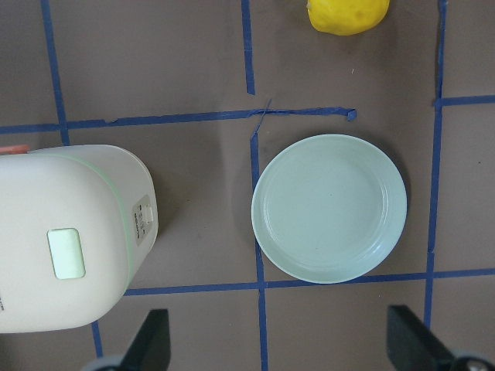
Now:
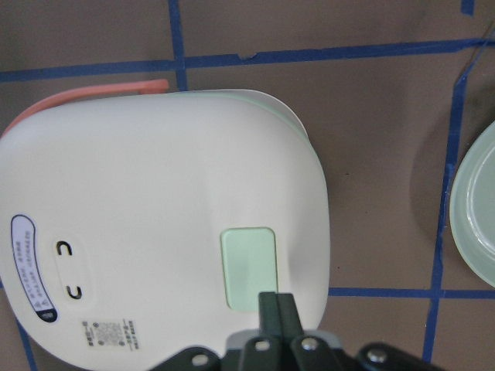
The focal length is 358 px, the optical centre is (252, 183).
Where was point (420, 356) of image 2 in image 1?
[258, 334]
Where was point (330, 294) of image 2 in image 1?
[184, 291]
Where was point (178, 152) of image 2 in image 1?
[19, 188]
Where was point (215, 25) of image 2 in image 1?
[87, 100]
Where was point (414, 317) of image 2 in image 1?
[249, 304]
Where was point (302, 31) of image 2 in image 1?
[147, 104]
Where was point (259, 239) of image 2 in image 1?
[69, 235]
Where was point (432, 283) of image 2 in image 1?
[258, 277]
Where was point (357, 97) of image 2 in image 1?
[188, 147]
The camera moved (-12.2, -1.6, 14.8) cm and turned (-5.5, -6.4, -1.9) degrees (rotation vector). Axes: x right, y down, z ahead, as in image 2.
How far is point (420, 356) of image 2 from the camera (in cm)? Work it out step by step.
In image 1: (258, 334)
Lens distortion: small
With the camera's turn undone = (258, 334) rotated by (5.5, 6.4, 1.9) degrees = (293, 297)
Parallax in x = 293 − 420 = -127 px
Pixels from centre = 293 − 252 = 41 px
Depth = (focal length × move right − pixels from centre × move ahead) / parallax = (358 × (-12.2) − 41 × 14.8) / (-127) = (-4367.6 − 606.8) / (-127) = -4974.4 / (-127) = 39.2 cm
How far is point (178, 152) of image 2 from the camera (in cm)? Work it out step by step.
In image 1: (19, 188)
Lens distortion: small
With the camera's turn undone = (19, 188) rotated by (5.5, 6.4, 1.9) degrees = (72, 148)
Parallax in x = 72 − 178 = -106 px
Pixels from centre = 72 − 252 = -180 px
Depth = (focal length × move right − pixels from centre × move ahead) / parallax = (358 × (-12.2) − (-180) × 14.8) / (-106) = (-4367.6 − (-2664)) / (-106) = -1703.6 / (-106) = 16.1 cm
